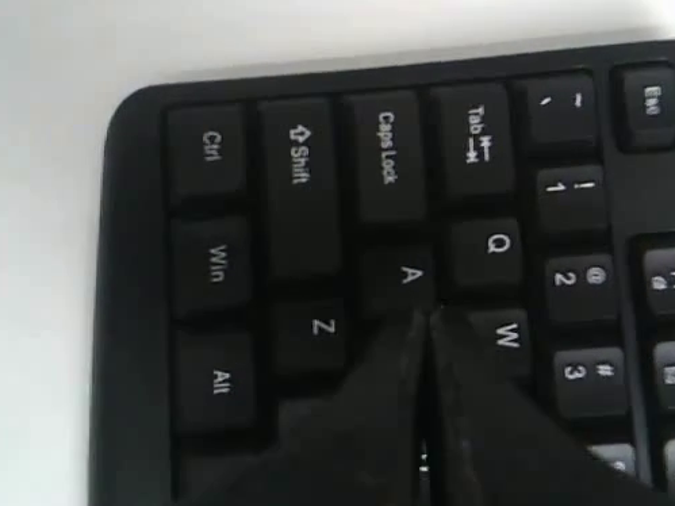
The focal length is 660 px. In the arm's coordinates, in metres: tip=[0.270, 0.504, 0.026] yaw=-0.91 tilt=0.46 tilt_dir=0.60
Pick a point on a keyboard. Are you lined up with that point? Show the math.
Keyboard: at (552, 195)
Spot straight below the gripper: (417, 365)
Offset right in the image ~ 0.027 m
Offset up in the image ~ 0.038 m
Image right, in the arm's axes = (cos(yaw), sin(yaw)) = (cos(-0.91), sin(-0.91)) = (0.614, -0.790)
Image up, in the arm's axes = (-sin(yaw), cos(yaw)) = (0.790, 0.614)
Move = offset right * image right + offset up * image up = 0.027 * (0.614, -0.790) + 0.038 * (0.790, 0.614) = (0.047, 0.002) m
Goal = tip + move = (0.270, 0.504) + (0.047, 0.002) = (0.317, 0.506) m
Length of the move = sqrt(0.047**2 + 0.002**2) = 0.047 m
Lined up (within 0.02 m)? 0.047 >= 0.02, so no
